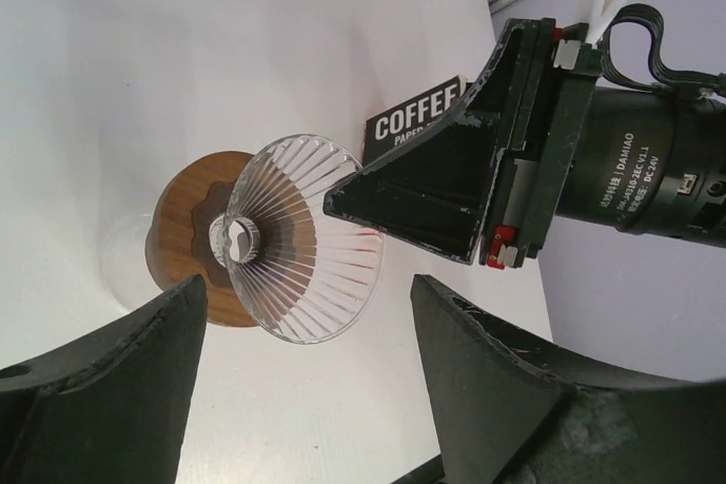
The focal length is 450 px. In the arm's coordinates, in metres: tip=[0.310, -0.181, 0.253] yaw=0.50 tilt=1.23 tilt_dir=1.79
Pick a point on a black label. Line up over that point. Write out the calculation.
Black label: pixel (394, 126)
Spot straight below the gripper: (109, 320)
Gap right in the picture ≈ 0.265 m
Gap up in the picture ≈ 0.220 m
Picture right, in the arm's axes = (cos(yaw), sin(yaw)) = (cos(0.50), sin(0.50)) = (0.878, 0.479)
Picture up, in the arm's axes = (-sin(yaw), cos(yaw)) = (-0.479, 0.878)
Move = gap right * picture right + gap up * picture up = 0.265 * (0.878, 0.479) + 0.220 * (-0.479, 0.878) = (0.127, 0.320) m
Target = tip + move = (0.310, -0.181) + (0.127, 0.320) = (0.437, 0.139) m
Length of the move = sqrt(0.127^2 + 0.320^2) = 0.344 m
Lined up already (within 0.02 m)? 0.344 >= 0.02, so no
